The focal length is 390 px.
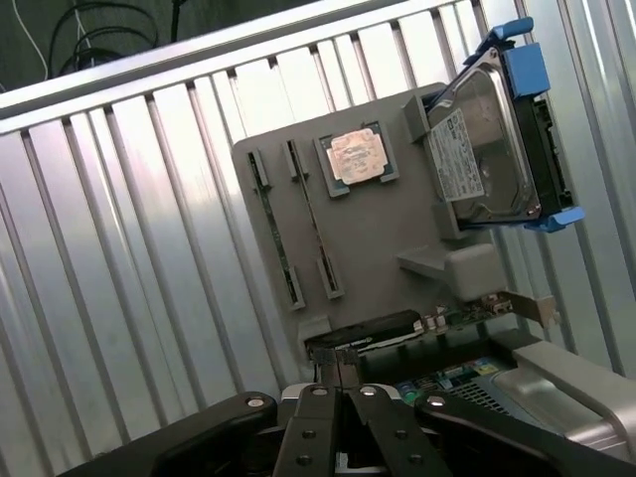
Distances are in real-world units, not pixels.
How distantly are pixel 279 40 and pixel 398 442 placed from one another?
1.205 ft

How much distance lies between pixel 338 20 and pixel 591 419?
1.219 ft

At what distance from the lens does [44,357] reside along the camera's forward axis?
1.201ft

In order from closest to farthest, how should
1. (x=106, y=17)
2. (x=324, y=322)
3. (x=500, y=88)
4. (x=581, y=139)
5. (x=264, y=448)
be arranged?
1. (x=264, y=448)
2. (x=500, y=88)
3. (x=324, y=322)
4. (x=581, y=139)
5. (x=106, y=17)

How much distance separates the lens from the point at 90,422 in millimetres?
369

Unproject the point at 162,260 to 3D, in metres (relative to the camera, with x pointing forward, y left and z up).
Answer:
(0.366, 0.145, -0.016)

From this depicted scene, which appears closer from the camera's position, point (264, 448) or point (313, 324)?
point (264, 448)

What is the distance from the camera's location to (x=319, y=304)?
0.360 m

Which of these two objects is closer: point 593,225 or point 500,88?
point 500,88

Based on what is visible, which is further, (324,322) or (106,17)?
(106,17)

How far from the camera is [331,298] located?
1.121 ft

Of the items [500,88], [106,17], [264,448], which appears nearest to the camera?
[264,448]

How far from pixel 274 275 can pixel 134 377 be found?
0.542 ft

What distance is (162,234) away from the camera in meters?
0.365

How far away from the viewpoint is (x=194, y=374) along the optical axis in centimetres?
37.0

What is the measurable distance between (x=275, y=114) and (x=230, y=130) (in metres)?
0.045

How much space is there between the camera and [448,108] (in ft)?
0.926

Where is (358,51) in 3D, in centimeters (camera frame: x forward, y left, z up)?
(36.6, -3.9, 18.1)

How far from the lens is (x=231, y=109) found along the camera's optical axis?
1.191 feet

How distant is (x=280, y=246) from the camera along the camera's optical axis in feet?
1.137

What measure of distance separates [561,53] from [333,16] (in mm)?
222

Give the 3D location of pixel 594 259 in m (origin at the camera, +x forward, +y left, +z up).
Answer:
(0.378, -0.272, -0.016)

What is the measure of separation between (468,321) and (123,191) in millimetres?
321
